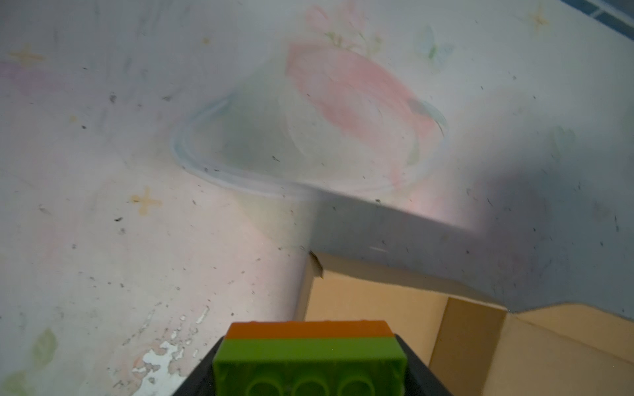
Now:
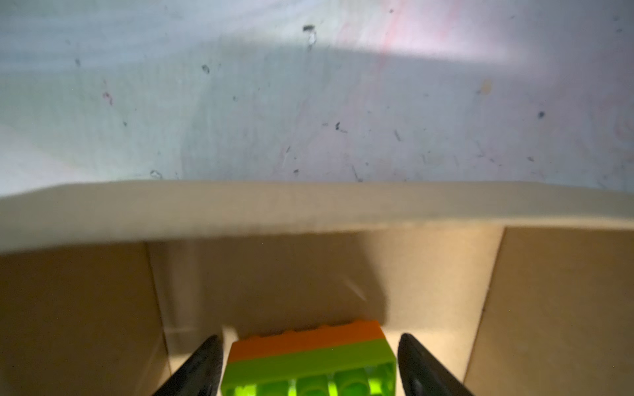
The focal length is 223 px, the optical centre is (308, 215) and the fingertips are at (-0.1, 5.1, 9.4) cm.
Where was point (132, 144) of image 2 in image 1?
[296, 233]
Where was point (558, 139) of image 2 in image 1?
[474, 264]
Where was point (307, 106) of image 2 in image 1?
[372, 231]
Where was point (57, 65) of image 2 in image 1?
[275, 195]
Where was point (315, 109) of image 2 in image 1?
[374, 232]
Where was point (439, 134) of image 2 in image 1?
[425, 253]
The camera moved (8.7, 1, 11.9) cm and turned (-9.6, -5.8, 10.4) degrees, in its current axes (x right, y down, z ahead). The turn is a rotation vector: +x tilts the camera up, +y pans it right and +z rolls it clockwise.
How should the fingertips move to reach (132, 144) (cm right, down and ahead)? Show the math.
Match in image 1: (296, 233)
Lens distortion: small
Corrected for the turn = (296, 233) rotated by (9.6, 5.8, -10.4) degrees = (319, 196)
Shift in x = 319 - 132 = 187 px
Pixels from centre = 319 - 308 = 11 px
Depth = (focal length * move right - pixels from centre * move ahead) / shift = (223 * 8.7 - 11 * 11.9) / 187 = (1940.1 - 130.9) / 187 = 1809.2 / 187 = 9.7 cm
Right of the camera = (x - centre x) * depth / focal length = (132 - 308) * 9.7 / 223 = -7.7 cm
Down from the camera = (y - centre y) * depth / focal length = (144 - 215) * 9.7 / 223 = -3.1 cm
Offset = (right, down, depth) - fingertips = (-7.7, -3.1, 9.7) - (-0.1, 5.1, 9.4) = (-7.6, -8.2, 0.3) cm
Would closing now pinch that exact spot? no
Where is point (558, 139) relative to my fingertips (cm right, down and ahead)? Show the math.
Match in image 1: (474, 264)
Lens distortion: small, but non-square pixels can throw off triangulation
Depth: about 11.3 cm
Right of the camera: about 12.7 cm
Down from the camera: about -3.7 cm
Offset = (right, down, depth) - fingertips = (12.7, -3.7, 11.3) - (-0.1, 5.1, 9.4) = (12.8, -8.8, 1.9) cm
Would closing now pinch that exact spot? no
